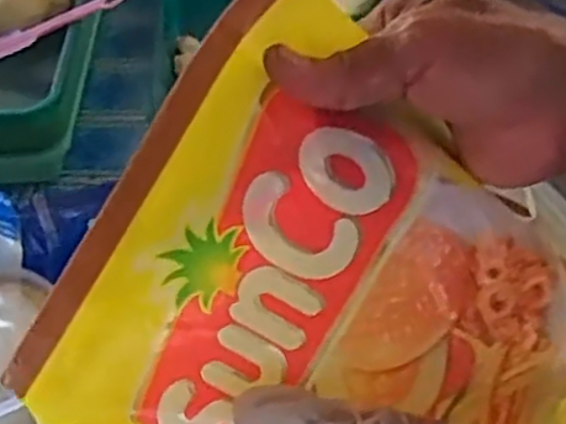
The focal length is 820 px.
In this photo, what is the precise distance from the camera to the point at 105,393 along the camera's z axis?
30.7 cm

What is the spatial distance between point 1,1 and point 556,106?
66.2 cm

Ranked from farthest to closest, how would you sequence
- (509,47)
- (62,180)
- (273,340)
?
(62,180) → (273,340) → (509,47)

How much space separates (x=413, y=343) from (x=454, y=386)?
29 mm

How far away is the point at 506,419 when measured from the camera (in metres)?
0.365

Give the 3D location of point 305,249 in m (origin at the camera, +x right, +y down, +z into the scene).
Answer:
(0.008, 0.015, 0.321)

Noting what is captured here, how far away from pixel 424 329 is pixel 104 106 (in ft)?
1.826

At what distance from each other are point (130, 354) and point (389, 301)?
0.350ft

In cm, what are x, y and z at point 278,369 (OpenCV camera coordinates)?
(-0.3, 6.3, 32.8)

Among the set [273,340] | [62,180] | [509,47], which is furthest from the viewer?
[62,180]

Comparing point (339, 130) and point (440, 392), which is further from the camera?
point (440, 392)

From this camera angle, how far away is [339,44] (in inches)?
12.50

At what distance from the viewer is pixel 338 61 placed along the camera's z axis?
1.026 feet

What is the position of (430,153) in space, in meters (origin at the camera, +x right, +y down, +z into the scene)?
(0.055, -0.022, 0.327)

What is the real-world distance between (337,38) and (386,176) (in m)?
0.055

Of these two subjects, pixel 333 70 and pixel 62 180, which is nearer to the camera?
pixel 333 70

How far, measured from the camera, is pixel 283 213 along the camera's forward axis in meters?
0.314

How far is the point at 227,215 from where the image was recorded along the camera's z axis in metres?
0.309

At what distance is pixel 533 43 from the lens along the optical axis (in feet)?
0.966

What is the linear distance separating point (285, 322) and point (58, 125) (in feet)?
1.433

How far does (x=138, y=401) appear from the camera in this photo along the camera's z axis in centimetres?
31.1

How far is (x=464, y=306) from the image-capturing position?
0.346 metres
